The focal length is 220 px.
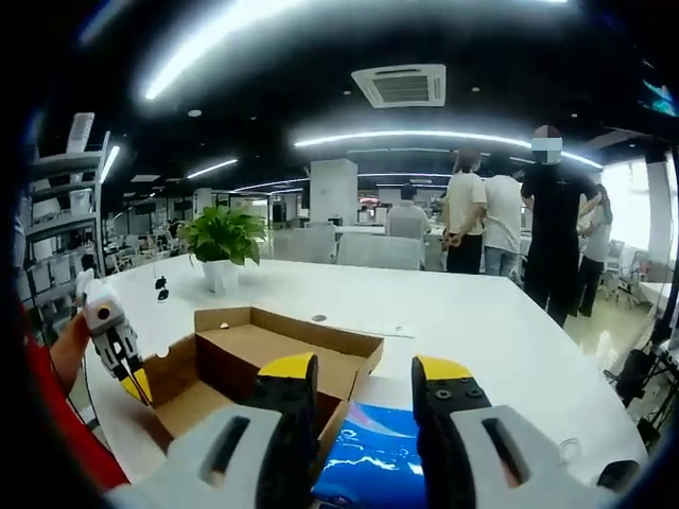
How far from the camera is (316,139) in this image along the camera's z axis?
3.752 metres

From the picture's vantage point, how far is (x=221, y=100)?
1.914 meters

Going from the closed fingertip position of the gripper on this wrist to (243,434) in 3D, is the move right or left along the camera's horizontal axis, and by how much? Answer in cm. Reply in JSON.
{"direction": "left", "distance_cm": 4.5}

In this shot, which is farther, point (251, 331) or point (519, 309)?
point (519, 309)

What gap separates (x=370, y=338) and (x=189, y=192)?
20.687ft

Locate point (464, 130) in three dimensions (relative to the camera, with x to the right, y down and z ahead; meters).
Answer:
(1.812, -2.150, 3.014)

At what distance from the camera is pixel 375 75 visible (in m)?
1.692

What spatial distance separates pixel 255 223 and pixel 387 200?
4.598 metres

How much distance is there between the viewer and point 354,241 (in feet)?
3.981

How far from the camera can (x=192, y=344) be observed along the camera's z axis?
11.19 inches

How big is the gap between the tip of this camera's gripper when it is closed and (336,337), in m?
0.265

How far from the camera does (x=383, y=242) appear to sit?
1.177 m

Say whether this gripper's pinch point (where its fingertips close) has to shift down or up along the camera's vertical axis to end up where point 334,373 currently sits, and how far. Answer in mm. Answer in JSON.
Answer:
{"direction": "down", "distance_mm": 105}

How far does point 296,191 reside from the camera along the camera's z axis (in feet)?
17.109

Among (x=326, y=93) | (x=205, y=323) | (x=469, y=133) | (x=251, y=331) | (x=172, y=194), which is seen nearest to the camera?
(x=205, y=323)

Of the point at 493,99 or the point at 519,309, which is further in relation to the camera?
the point at 493,99

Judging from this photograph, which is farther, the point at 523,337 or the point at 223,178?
the point at 223,178

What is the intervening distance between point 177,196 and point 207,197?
0.948 meters

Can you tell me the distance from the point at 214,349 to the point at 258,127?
3.800 m

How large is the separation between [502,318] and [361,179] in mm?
5104

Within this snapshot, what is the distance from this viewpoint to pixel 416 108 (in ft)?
8.335

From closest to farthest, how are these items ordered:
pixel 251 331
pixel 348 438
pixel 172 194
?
pixel 348 438 → pixel 251 331 → pixel 172 194

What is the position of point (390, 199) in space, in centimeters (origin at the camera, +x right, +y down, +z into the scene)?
(79.3, -135.3, 503.8)

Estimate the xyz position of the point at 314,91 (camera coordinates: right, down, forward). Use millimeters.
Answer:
(-520, -2046, 2151)

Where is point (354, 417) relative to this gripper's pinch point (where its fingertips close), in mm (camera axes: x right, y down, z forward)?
(-13, 75, 21)

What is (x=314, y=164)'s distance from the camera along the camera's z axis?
5.115 m

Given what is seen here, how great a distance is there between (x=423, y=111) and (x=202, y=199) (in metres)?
5.324
